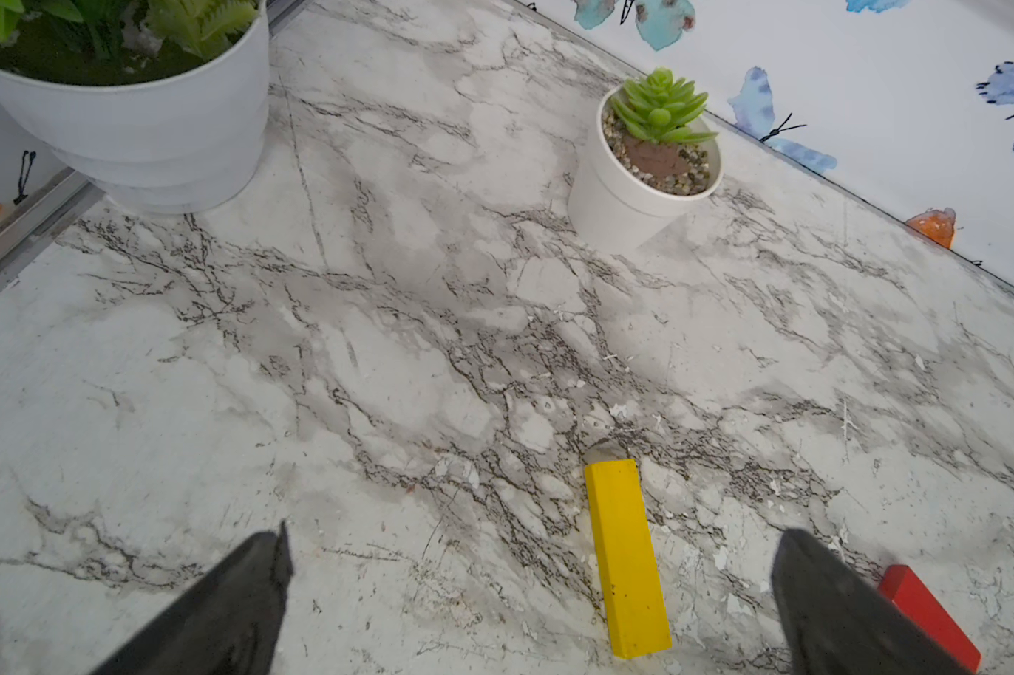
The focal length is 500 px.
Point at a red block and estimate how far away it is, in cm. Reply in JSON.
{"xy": [905, 590], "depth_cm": 31.4}
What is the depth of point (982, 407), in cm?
42.7
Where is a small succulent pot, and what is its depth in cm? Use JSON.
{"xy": [644, 181], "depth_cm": 32.2}
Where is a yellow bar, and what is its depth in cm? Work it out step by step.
Location: (639, 627)
Opposite edges: (598, 563), (654, 552)
Apparent span = sqrt((654 - 598)^2 + (563 - 552)^2) = 57 px
True span: about 3.3 cm
Depth = focal length * true span / apparent span = 500 * 3.3 / 57 = 28.9 cm
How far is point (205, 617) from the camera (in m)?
0.071
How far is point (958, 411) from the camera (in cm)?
41.6
